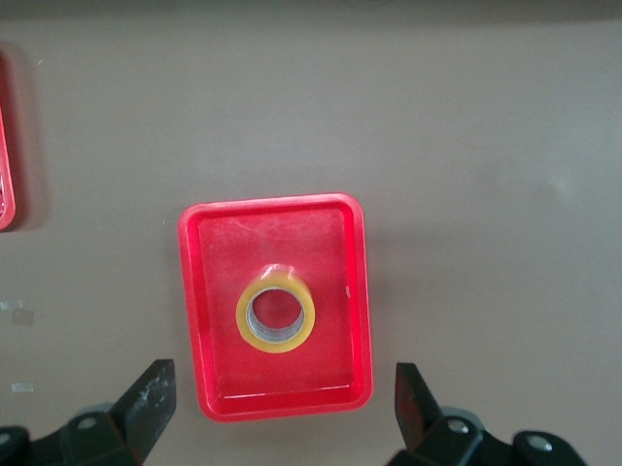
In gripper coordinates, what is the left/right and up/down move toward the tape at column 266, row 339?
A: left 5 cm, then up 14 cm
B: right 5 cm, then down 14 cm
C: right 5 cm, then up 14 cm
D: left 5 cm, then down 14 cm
D
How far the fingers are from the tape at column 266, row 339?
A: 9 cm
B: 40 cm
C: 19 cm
B
